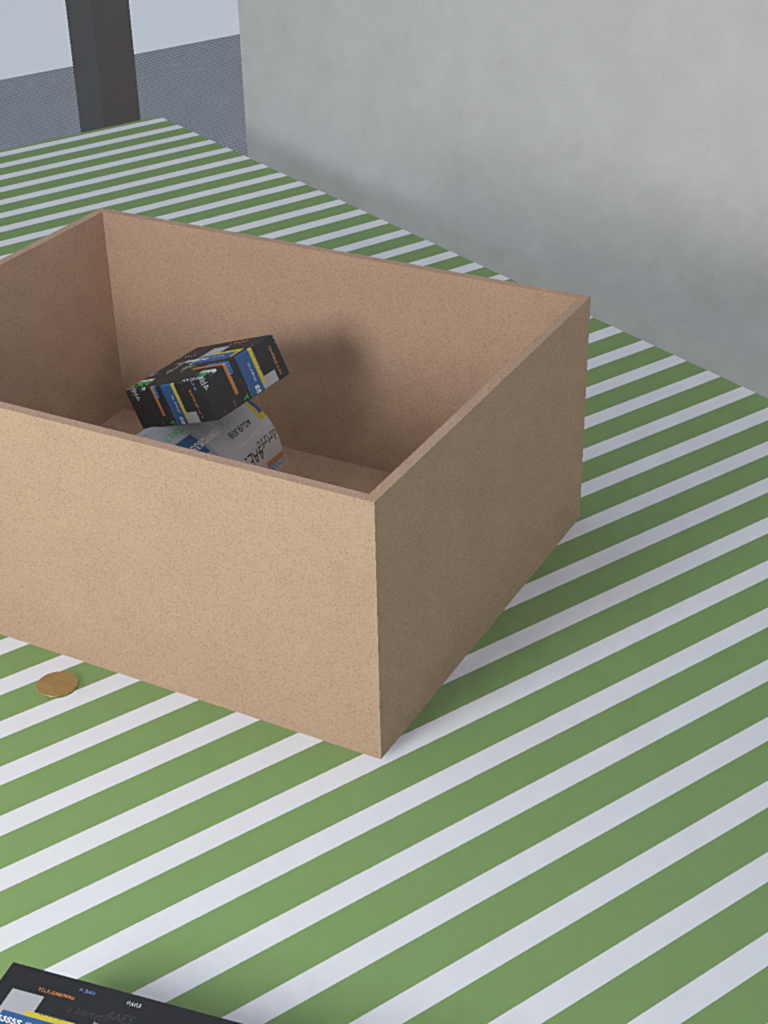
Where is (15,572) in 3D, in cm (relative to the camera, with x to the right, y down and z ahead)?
(-22.9, 3.8, 98.3)

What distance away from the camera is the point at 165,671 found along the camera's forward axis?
0.959 metres

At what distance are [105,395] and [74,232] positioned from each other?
0.464 ft

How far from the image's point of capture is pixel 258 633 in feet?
2.967

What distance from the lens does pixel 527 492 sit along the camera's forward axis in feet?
3.350

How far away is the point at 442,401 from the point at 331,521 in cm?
31.4

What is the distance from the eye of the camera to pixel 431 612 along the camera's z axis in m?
0.922

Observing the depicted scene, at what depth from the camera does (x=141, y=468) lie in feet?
2.912

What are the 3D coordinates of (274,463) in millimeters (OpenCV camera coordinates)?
(-77, -34, 1109)

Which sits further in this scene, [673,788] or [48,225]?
[48,225]

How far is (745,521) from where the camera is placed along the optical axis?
112.1 cm

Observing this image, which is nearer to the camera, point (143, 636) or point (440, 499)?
point (440, 499)

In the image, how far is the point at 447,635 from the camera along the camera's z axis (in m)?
0.953

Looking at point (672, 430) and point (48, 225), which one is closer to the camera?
point (672, 430)

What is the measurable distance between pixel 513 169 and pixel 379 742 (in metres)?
0.924

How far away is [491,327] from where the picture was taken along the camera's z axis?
1.084m

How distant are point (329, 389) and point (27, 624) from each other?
302 millimetres
